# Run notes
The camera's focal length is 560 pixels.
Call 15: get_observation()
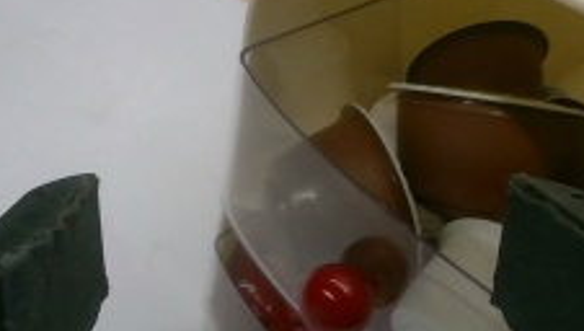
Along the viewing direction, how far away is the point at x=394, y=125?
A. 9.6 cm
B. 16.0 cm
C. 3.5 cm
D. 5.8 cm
B. 16.0 cm
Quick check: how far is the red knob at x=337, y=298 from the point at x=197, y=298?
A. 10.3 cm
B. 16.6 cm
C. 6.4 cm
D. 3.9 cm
B. 16.6 cm
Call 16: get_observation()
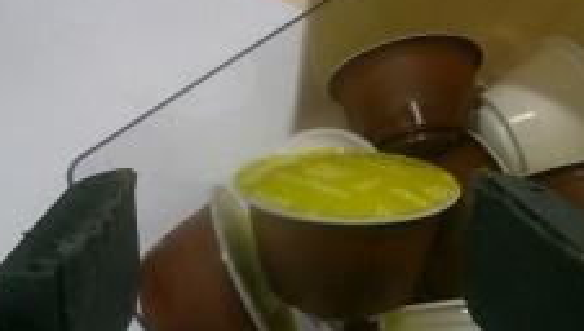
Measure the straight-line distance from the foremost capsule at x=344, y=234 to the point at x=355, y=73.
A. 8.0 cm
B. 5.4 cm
A. 8.0 cm
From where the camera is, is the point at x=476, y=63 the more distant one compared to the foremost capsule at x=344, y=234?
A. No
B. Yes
B. Yes
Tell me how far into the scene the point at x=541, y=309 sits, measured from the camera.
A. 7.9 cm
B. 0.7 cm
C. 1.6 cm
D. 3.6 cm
A. 7.9 cm
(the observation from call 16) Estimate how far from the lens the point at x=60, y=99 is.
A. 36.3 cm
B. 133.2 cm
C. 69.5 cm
A. 36.3 cm
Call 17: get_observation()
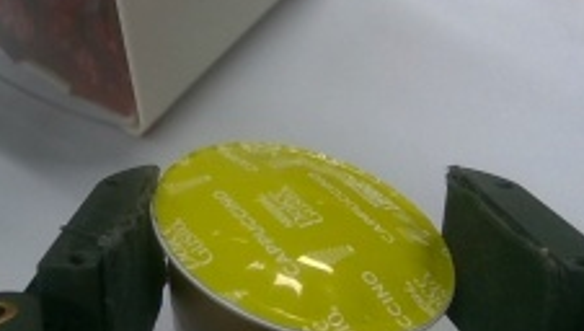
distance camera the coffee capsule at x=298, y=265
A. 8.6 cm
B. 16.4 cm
A. 8.6 cm
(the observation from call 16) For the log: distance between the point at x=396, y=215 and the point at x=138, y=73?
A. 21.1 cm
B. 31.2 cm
B. 31.2 cm
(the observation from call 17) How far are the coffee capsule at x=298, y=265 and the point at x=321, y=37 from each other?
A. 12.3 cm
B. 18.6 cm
B. 18.6 cm
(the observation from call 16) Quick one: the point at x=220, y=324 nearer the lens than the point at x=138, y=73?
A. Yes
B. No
A. Yes
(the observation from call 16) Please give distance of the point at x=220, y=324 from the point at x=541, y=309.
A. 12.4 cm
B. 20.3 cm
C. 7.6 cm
C. 7.6 cm
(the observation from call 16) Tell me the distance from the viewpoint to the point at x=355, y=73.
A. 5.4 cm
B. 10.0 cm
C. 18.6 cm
C. 18.6 cm
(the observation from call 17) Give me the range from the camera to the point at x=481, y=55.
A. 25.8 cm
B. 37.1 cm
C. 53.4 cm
A. 25.8 cm
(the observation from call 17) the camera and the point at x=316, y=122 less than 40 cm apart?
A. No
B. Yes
B. Yes
